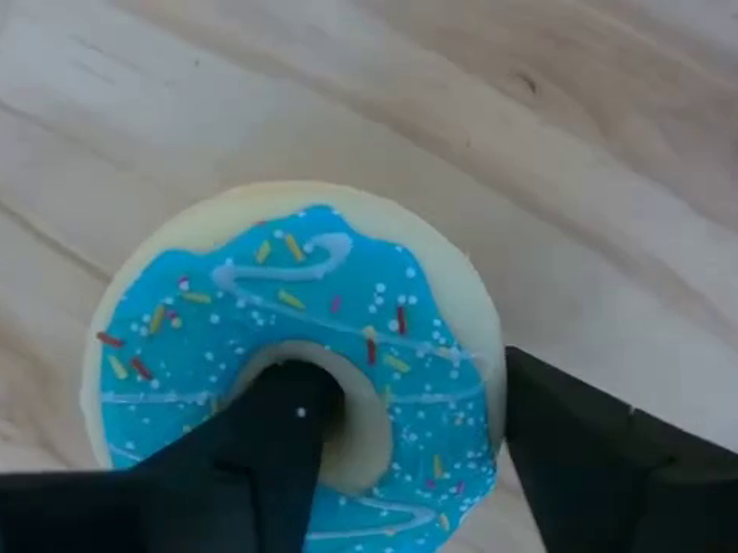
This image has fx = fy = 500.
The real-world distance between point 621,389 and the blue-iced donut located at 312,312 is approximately 8.3 cm.
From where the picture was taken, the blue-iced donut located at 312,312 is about 7.9 cm away.
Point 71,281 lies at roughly 11.1 cm from the camera.
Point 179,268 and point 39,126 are 5.6 cm apart.
